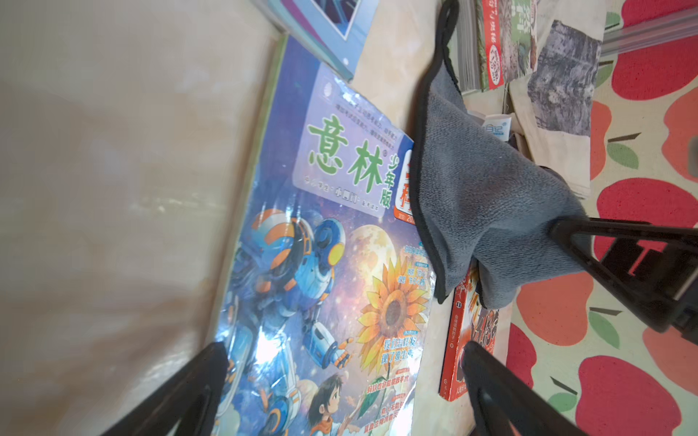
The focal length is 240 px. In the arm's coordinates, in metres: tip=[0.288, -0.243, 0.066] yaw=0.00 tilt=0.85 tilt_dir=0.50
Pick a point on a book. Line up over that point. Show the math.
Book: at (323, 302)
Where the gripper would land: (280, 309)
Offset right in the image ≈ 0.028 m
Offset up in the image ≈ -0.005 m, after correcting for the viewing angle (in raw pixels, the point is above the landing spot)
Image right, in the arm's axes = (cos(yaw), sin(yaw)) = (cos(0.00), sin(0.00)) = (1.000, 0.000)
Image up, in the arm's axes = (-sin(yaw), cos(yaw)) = (0.000, 1.000)
Move = offset right · image right + offset up · image up = 0.028 · (1.000, 0.000) + (-0.005) · (0.000, 1.000) = (0.028, -0.005) m
Target = tip + move = (0.288, -0.243) + (0.028, -0.005) = (0.316, -0.248) m
Distance to move = √(0.028² + (-0.005)²) = 0.028 m
Already lined up (within 0.02 m)? 0.028 ≥ 0.02, so no
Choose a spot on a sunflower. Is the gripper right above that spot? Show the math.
Sunflower: at (393, 311)
Where the gripper would land: (280, 309)
Offset right in the image ≈ 0.099 m
Offset up in the image ≈ -0.034 m
Image right, in the arm's axes = (cos(yaw), sin(yaw)) = (cos(0.00), sin(0.00)) = (1.000, 0.000)
Image up, in the arm's axes = (-sin(yaw), cos(yaw)) = (0.000, 1.000)
Move = offset right · image right + offset up · image up = 0.099 · (1.000, 0.000) + (-0.034) · (0.000, 1.000) = (0.099, -0.034) m
Target = tip + move = (0.288, -0.243) + (0.099, -0.034) = (0.387, -0.277) m
Distance to move = √(0.099² + (-0.034)²) = 0.105 m
Lined up (within 0.02 m)? 0.105 ≥ 0.02, so no
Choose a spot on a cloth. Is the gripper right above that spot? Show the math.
Cloth: at (488, 202)
Where the gripper would land: (280, 309)
Offset right in the image ≈ 0.160 m
Offset up in the image ≈ 0.048 m
Image right, in the arm's axes = (cos(yaw), sin(yaw)) = (cos(0.00), sin(0.00)) = (1.000, 0.000)
Image up, in the arm's axes = (-sin(yaw), cos(yaw)) = (0.000, 1.000)
Move = offset right · image right + offset up · image up = 0.160 · (1.000, 0.000) + 0.048 · (0.000, 1.000) = (0.160, 0.048) m
Target = tip + move = (0.288, -0.243) + (0.160, 0.048) = (0.448, -0.195) m
Distance to move = √(0.160² + 0.048²) = 0.167 m
Lined up (within 0.02 m)? 0.167 ≥ 0.02, so no
